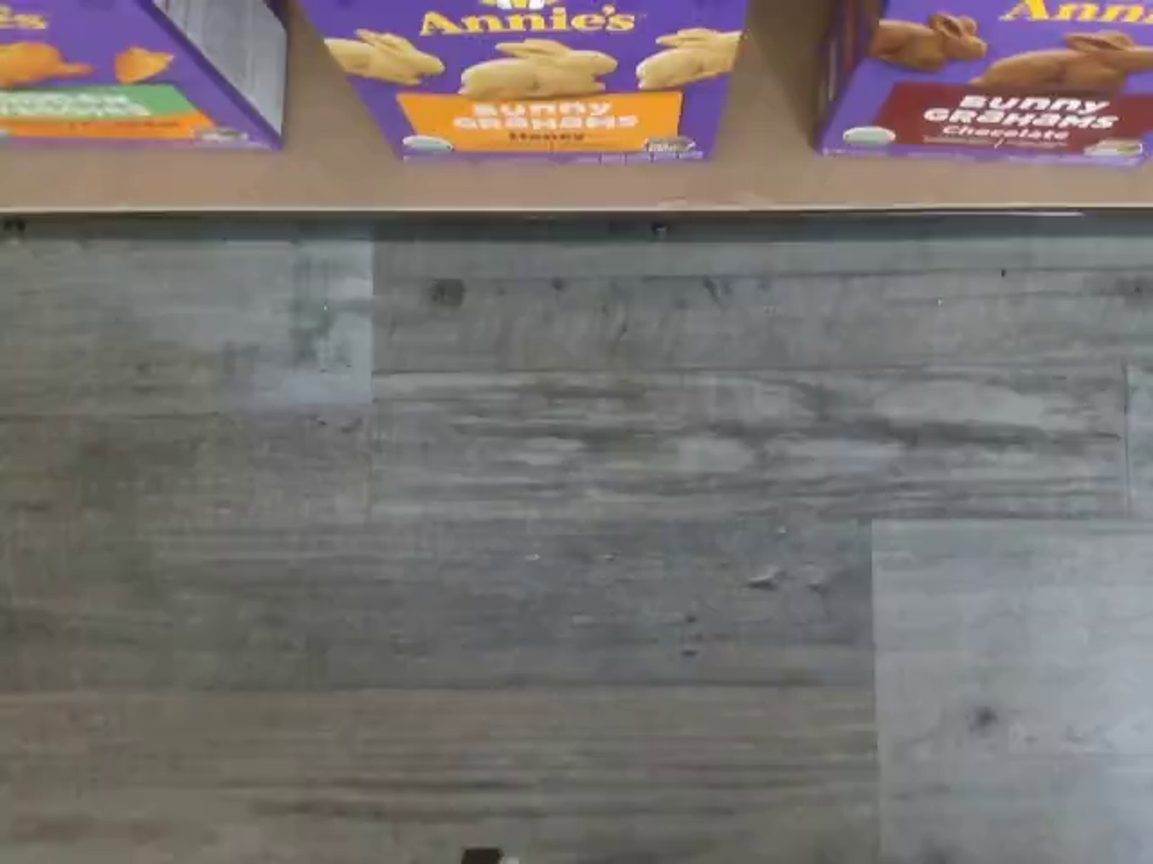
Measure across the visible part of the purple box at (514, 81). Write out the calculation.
Real size: about 13.3 cm
Endpoints: (354, 81), (726, 81)
Size in the image = 726 - 354 = 372 px
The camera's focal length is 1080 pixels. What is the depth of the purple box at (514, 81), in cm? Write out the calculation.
Depth = focal length * real size / size in the image = 1080 * 13.3 / 372 = 38.6 cm
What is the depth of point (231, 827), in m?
0.534
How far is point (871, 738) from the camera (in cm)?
52.7
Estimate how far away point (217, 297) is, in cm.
55.3
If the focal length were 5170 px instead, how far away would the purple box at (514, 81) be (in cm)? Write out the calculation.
Depth = focal length * real size / size in the image = 5170 * 13.3 / 372 = 184.8 cm
